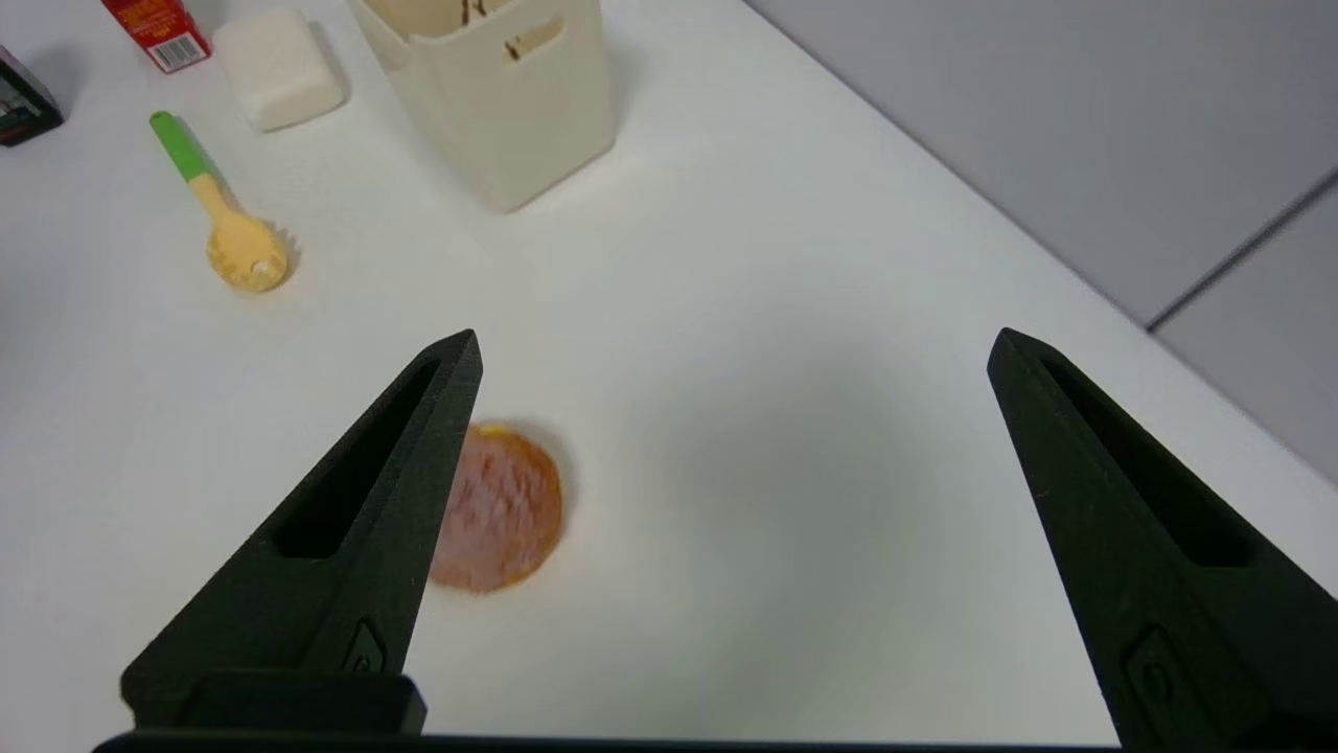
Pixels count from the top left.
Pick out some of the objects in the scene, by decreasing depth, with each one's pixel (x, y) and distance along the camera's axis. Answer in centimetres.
white soap bar: [279, 75], 42.1 cm
yellow spoon green handle: [240, 248], 38.3 cm
white plastic bin: [513, 95], 34.5 cm
brown round bun: [503, 517], 27.7 cm

